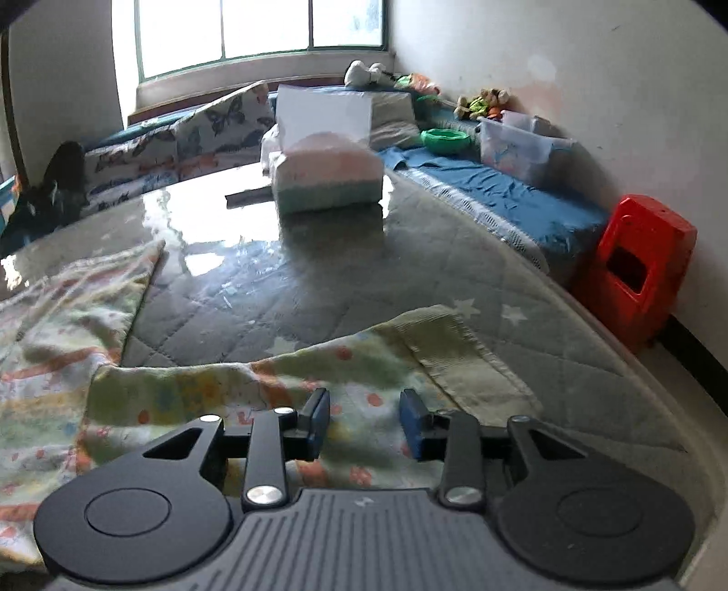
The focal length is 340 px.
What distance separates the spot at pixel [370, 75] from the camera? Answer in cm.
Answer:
176
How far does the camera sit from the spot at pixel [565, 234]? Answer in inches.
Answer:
38
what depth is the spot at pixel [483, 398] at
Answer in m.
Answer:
0.17
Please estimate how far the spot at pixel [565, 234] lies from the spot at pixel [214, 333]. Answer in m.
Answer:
1.13
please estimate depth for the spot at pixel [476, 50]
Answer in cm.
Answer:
152
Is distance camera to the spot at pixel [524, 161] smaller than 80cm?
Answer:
no
